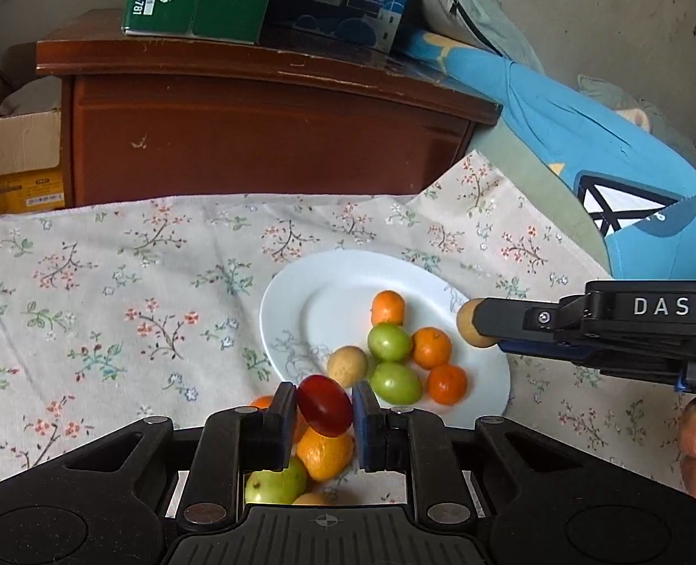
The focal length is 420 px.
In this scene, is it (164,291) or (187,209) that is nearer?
(164,291)

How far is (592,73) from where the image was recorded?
0.99m

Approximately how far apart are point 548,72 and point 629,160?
0.80m

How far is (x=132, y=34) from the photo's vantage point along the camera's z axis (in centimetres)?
25.5

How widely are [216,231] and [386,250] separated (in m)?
0.17

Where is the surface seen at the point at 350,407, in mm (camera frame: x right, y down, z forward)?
(1, 45, 147)

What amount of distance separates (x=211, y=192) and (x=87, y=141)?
0.14 metres

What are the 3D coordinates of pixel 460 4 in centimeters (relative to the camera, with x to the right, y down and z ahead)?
(15.5, -37.4, 45.7)

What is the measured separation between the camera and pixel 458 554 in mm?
50

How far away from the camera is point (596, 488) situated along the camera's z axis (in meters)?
0.06

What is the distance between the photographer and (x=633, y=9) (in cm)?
89.5

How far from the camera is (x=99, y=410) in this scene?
0.686 feet

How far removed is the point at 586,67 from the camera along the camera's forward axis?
3.180 feet

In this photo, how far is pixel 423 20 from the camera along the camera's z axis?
0.57m

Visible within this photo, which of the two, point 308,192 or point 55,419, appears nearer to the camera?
point 55,419

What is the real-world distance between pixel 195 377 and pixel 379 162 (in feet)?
1.04

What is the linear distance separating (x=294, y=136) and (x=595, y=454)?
16.03 inches

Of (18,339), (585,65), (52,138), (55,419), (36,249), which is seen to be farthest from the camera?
(585,65)

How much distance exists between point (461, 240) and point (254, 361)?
0.31 metres

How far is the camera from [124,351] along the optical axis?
247 millimetres

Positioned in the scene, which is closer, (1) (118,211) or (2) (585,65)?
(1) (118,211)

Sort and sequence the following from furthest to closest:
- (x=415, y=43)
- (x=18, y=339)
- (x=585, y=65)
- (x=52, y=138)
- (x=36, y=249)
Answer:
(x=585, y=65) > (x=415, y=43) > (x=52, y=138) > (x=36, y=249) > (x=18, y=339)

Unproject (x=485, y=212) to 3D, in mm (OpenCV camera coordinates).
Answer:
(167, -85, 483)
